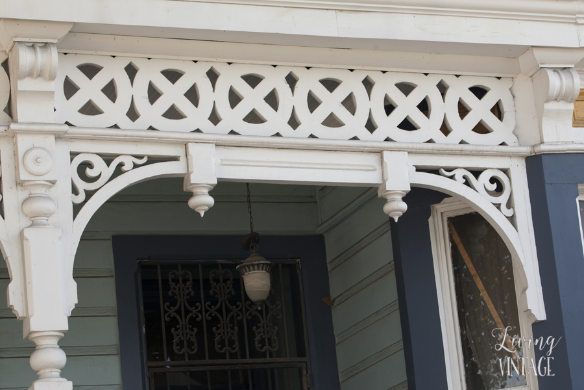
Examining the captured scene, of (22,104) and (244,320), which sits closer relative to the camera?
(22,104)

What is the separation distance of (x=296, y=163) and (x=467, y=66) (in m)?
1.34

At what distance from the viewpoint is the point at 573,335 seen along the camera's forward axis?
7484mm

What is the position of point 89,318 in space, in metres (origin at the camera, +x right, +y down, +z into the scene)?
(-1.22, 0.75, 9.18)

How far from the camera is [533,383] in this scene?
8.14m

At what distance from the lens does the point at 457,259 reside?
880cm

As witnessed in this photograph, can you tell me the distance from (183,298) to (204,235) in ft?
1.77

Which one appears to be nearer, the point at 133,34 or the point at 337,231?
the point at 133,34

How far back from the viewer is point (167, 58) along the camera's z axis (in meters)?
7.08

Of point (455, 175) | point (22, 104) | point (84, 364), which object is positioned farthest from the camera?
point (84, 364)

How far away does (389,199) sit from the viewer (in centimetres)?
736

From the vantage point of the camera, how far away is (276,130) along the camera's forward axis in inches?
283

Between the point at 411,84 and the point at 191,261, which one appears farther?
the point at 191,261

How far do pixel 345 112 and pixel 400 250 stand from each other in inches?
58.2

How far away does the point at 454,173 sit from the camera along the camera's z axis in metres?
7.64

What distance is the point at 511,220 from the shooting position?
7.88 m

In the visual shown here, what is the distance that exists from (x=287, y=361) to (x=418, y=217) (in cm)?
176

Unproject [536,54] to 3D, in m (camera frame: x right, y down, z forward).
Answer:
(1.27, -0.73, 7.90)

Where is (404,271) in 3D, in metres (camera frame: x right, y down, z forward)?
(0.64, 0.43, 8.65)

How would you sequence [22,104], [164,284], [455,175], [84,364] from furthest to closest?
[164,284], [84,364], [455,175], [22,104]

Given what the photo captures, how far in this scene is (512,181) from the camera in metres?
7.88

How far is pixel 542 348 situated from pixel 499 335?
862 millimetres

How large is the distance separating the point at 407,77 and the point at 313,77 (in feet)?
1.86
